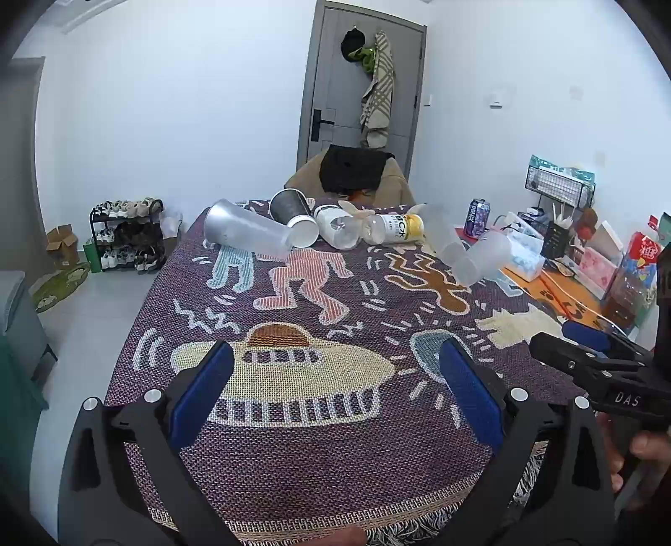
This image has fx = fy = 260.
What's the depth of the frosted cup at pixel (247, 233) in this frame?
42 centimetres
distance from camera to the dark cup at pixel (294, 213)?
48 centimetres
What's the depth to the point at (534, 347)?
13 centimetres
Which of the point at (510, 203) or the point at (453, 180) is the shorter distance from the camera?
The point at (510, 203)
